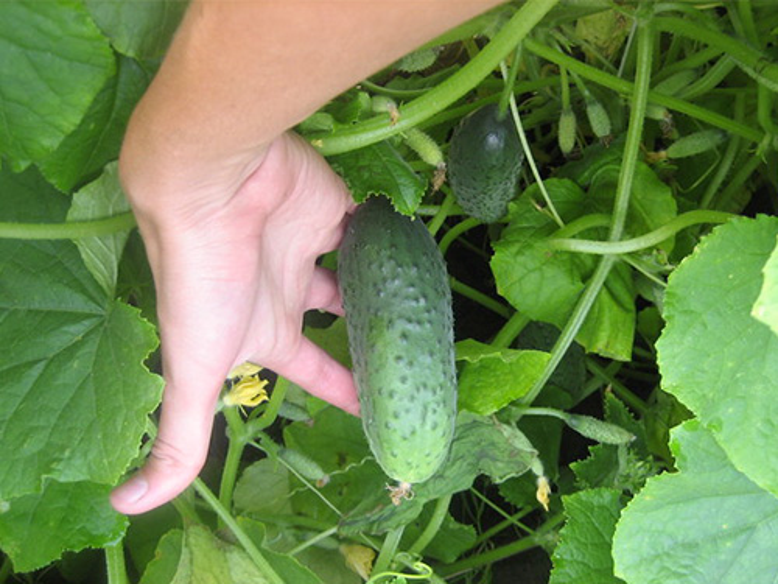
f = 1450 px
the small dark cucumber at (400, 340) depth from viewpoint: 53.9 cm
the small dark cucumber at (400, 340) to the green leaf at (455, 472) straight line: 8.5 cm
the green leaf at (455, 472) depth from viewpoint: 59.8 cm
point (95, 502) range from camera: 55.8 cm
